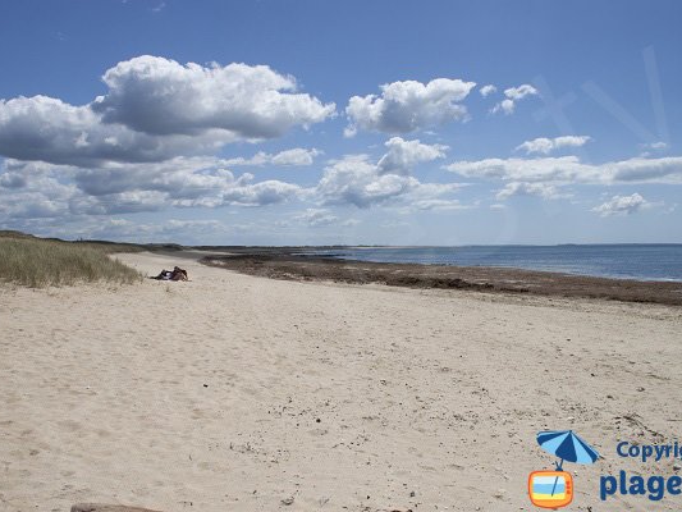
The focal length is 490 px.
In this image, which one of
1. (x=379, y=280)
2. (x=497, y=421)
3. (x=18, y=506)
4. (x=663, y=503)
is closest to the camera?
(x=18, y=506)

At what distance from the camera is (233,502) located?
4303mm

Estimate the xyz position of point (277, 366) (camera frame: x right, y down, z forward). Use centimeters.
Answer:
(-112, 196, 863)

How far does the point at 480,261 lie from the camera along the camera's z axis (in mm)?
69559

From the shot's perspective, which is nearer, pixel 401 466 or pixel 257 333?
pixel 401 466

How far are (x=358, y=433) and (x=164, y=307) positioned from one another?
854cm

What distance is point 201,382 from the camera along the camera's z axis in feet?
24.7

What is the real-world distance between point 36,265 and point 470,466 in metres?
14.9

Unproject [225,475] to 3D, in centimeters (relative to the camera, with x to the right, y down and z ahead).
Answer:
(-112, 215, 479)

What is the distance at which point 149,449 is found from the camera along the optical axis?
17.0ft

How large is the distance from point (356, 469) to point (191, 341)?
574 cm

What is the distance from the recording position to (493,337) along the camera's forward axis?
11722 mm

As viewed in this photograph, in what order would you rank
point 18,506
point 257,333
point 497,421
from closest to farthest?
point 18,506, point 497,421, point 257,333

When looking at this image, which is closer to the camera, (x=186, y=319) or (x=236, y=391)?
(x=236, y=391)

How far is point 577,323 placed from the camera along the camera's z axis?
47.1 feet

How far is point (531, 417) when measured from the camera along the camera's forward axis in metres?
6.64

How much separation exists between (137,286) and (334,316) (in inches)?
285

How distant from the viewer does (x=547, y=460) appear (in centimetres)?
548

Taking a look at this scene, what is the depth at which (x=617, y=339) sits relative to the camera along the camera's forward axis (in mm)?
11854

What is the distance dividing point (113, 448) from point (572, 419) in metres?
5.75

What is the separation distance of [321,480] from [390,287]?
905 inches

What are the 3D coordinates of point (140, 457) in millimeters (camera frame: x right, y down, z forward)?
(-2034, 2047, 4992)

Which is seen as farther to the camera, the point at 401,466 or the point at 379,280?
the point at 379,280
